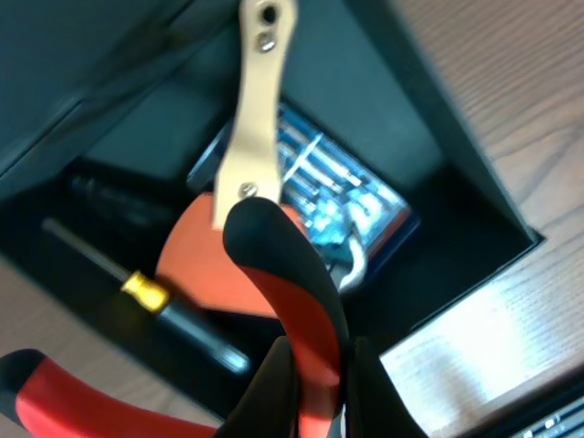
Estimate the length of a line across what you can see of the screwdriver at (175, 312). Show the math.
True size ≈ 13.7 cm
Edge pixels: (45, 220), (249, 365)
Apparent size = √((249 - 45)² + (365 - 220)²) = 250 px
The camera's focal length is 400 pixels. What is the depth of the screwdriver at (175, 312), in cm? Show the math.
Depth = focal length · true size / apparent size = 400 · 13.7 / 250 = 21.9 cm
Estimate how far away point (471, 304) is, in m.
0.302
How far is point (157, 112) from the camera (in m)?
0.229
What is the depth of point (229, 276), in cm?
22.7
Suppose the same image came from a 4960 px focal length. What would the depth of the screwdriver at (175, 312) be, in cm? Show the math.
Depth = focal length · true size / apparent size = 4960 · 13.7 / 250 = 271.8 cm
